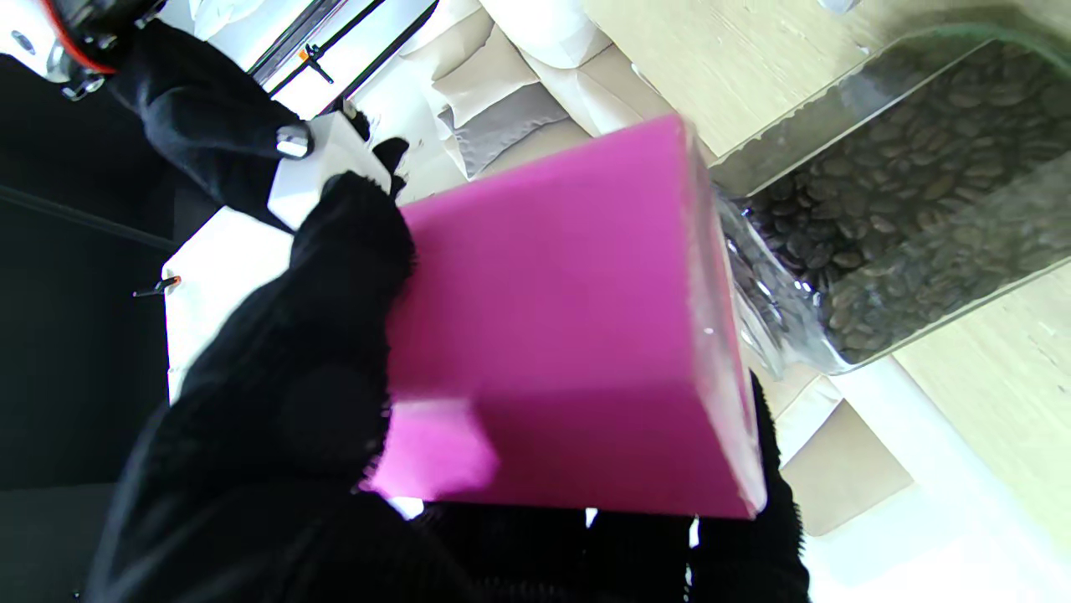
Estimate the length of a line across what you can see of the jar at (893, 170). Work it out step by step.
Real span ≈ 11.0 cm
Edge pixels: (845, 75), (966, 311)
Span in pixels = √((966 − 845)² + (311 − 75)²) = 265 px
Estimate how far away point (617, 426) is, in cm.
7.3
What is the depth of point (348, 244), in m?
0.077
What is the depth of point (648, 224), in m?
0.079
